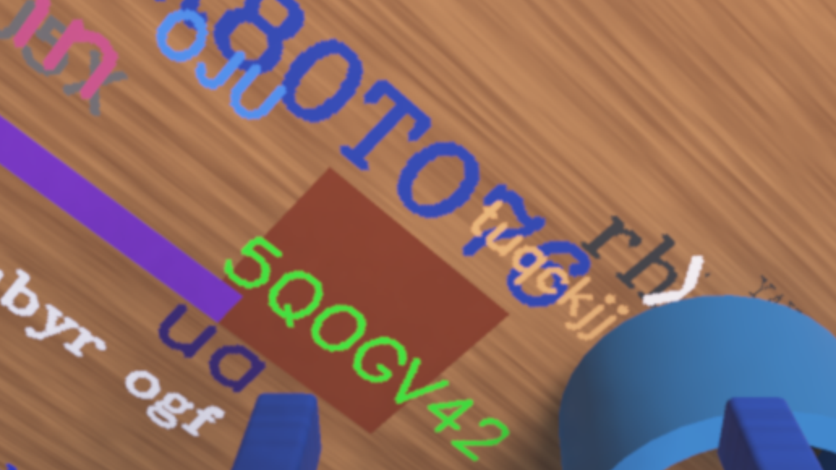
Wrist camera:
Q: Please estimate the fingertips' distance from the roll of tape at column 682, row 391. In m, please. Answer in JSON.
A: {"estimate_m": 0.071}
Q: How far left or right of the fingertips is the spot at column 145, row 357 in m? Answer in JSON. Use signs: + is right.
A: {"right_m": -0.112}
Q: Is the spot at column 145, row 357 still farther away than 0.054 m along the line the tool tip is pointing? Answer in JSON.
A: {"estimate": true}
